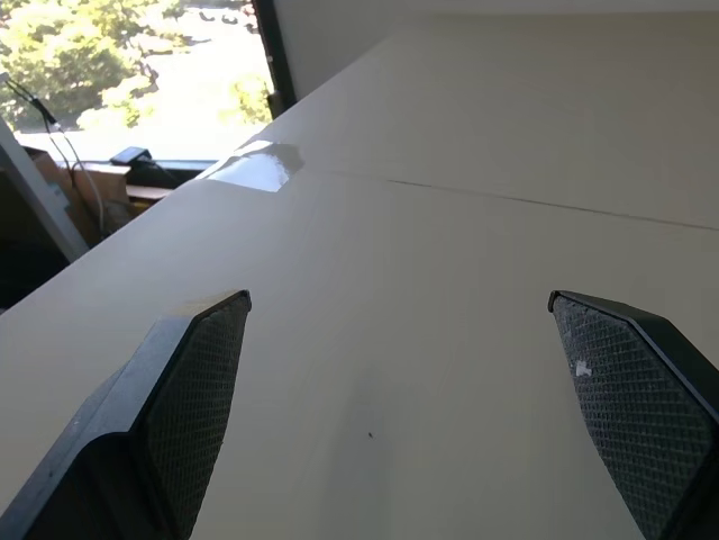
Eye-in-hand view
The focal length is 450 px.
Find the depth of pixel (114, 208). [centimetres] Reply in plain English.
The z-distance from the camera to pixel (114, 208) is 97.9 cm.

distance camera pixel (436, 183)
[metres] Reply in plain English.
The range from the camera to pixel (436, 183) is 0.289 m.

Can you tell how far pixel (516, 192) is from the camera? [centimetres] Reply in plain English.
The z-distance from the camera to pixel (516, 192) is 26.6 cm.

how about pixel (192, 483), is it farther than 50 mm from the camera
Yes

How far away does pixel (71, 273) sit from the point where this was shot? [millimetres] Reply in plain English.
The distance between the lens and pixel (71, 273) is 262 mm.

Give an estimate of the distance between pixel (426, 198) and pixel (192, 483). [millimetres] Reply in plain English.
The straight-line distance between pixel (426, 198) and pixel (192, 483) is 231 mm.

